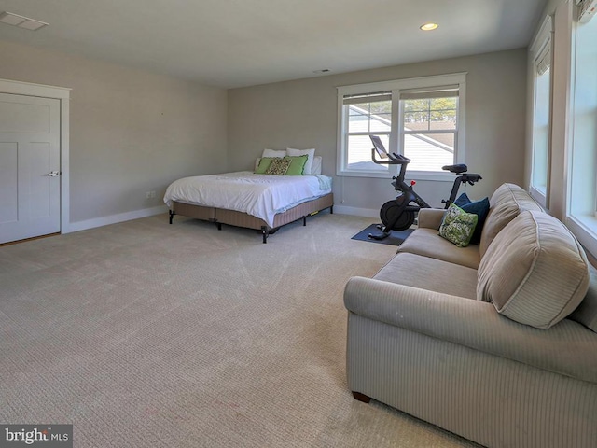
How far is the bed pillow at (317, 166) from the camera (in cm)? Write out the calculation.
Opposite edges: (317, 155), (316, 175)
Physical size ≈ 34.2 cm
Size in the image = √((317 − 316)² + (175 − 155)²) = 20 px
Focal length ≈ 350 px
Depth = focal length × physical size ÷ size in the image = 350 × 34.2 ÷ 20 = 598.5 cm
